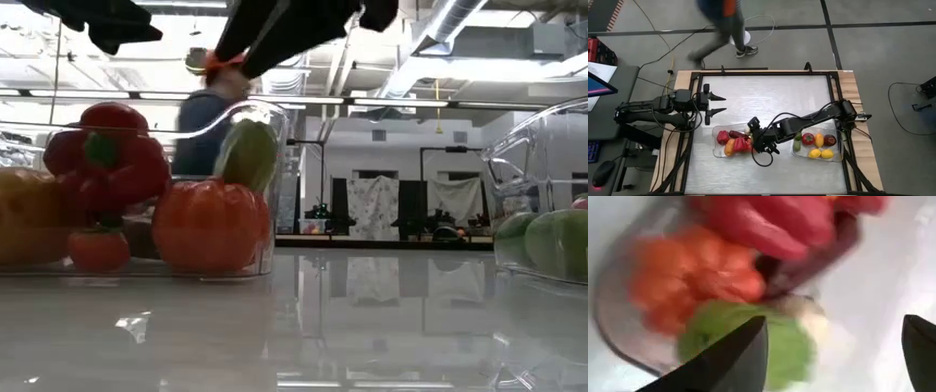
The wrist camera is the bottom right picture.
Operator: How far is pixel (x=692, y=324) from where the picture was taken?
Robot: 188 millimeters
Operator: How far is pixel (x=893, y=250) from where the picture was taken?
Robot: 373 millimeters
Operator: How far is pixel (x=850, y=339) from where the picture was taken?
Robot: 337 millimeters
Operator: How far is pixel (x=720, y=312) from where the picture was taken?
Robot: 181 millimeters
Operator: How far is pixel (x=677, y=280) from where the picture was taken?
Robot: 206 millimeters
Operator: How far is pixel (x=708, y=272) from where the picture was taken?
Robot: 211 millimeters
